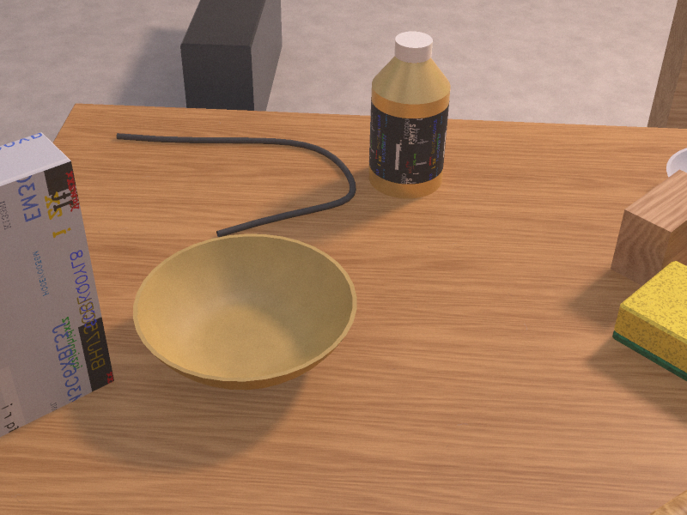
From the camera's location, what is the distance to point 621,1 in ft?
9.532

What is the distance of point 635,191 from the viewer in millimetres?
833

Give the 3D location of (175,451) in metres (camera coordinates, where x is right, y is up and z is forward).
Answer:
(-0.106, -0.122, 0.601)

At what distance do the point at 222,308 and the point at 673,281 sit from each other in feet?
1.072

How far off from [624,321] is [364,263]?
202 mm

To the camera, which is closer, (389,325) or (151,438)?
(151,438)

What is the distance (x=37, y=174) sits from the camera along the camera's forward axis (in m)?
0.527

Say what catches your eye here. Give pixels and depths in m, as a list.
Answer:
- bowl [245, 310]: 0.700 m

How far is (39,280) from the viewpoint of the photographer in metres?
0.565

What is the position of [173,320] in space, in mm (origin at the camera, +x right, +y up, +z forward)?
(-120, -45, 675)

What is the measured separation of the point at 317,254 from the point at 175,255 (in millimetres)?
102

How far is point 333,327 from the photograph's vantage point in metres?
0.661

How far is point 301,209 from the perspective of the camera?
796mm

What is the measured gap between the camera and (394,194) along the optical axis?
0.820 metres

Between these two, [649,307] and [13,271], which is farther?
[649,307]

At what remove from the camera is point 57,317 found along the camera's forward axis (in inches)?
23.13

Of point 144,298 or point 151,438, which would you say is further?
point 144,298

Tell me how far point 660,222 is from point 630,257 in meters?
0.040
